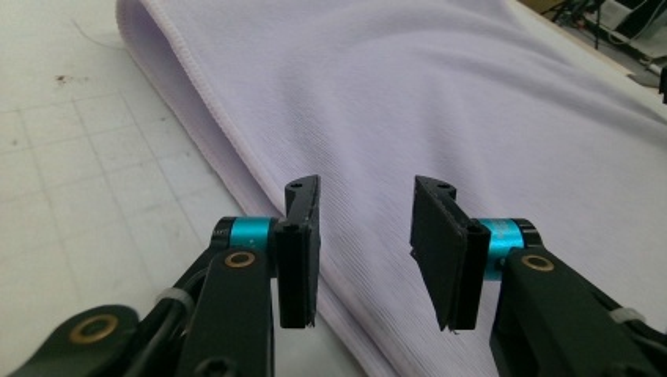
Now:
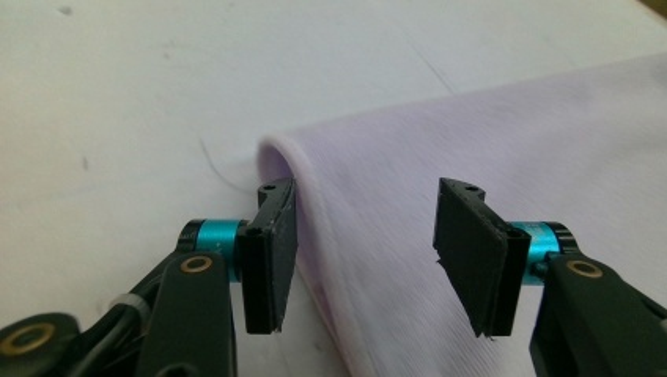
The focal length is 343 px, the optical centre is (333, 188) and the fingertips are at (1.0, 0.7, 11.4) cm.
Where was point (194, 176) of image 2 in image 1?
[67, 37]
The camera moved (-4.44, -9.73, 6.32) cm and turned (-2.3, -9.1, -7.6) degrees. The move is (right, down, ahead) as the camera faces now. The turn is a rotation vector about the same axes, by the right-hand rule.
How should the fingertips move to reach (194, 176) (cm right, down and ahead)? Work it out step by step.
In image 1: (67, 37)
Lens distortion: small
Without the rotation = (67, 37) rotated by (2.3, 9.1, 7.6) degrees = (162, 8)
Shift in y = 8 - 176 = -168 px
Pixels from centre = 8 - 188 = -180 px
Depth = (focal length * move down - pixels from centre * move ahead) / shift = (343 * (-9.73) - (-180) * 6.32) / (-168) = (-3337.39 - (-1137.6)) / (-168) = -2199.79 / (-168) = 13.1 cm
Right of the camera = (x - centre x) * depth / focal length = (194 - 333) * 13.1 / 343 = -5.3 cm
Down from the camera = (y - centre y) * depth / focal length = (176 - 188) * 13.1 / 343 = -0.5 cm
From the fingertips = (right, down, depth) - fingertips = (-5.3, -0.5, 13.1) - (1.0, 0.7, 11.4) = (-6.3, -1.2, 1.7) cm
Between the fingers? no
